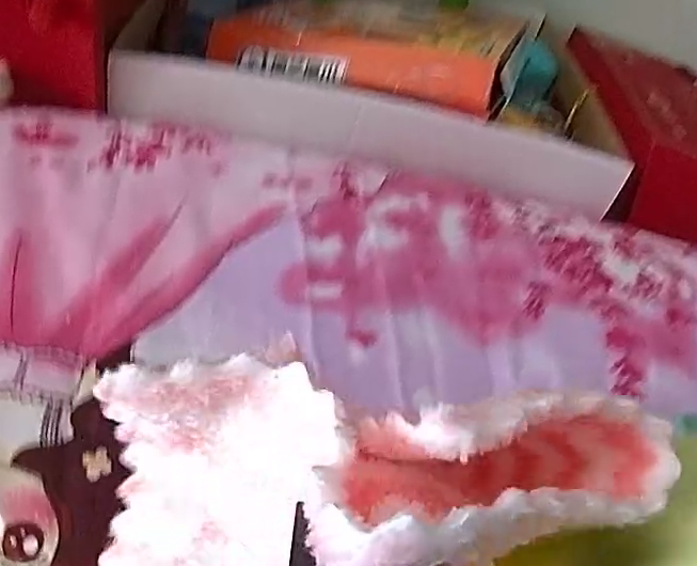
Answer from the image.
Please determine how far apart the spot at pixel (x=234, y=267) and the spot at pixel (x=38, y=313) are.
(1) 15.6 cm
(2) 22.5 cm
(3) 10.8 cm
3
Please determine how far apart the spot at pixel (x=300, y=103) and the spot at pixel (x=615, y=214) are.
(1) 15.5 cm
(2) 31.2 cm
2
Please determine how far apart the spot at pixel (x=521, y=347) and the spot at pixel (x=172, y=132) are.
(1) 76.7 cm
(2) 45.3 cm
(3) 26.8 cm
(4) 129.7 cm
3
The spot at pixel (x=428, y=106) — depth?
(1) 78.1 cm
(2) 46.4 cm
2
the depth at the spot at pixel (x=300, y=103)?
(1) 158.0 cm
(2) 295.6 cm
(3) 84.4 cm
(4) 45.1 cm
4
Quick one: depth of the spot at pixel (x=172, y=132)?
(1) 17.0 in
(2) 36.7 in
1
